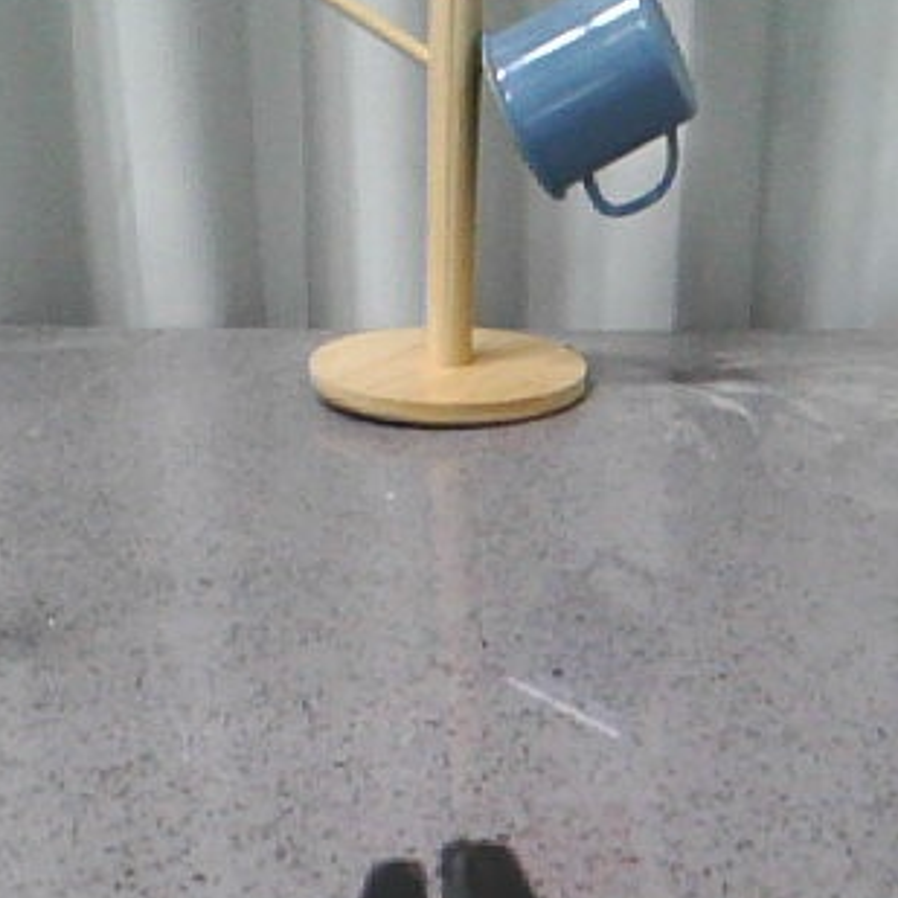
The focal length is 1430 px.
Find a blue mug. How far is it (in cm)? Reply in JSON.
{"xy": [588, 77], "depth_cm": 54.6}
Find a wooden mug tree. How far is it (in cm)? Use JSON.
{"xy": [446, 373], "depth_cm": 63.4}
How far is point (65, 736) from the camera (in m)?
0.36
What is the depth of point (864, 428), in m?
0.59
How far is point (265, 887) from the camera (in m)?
0.29
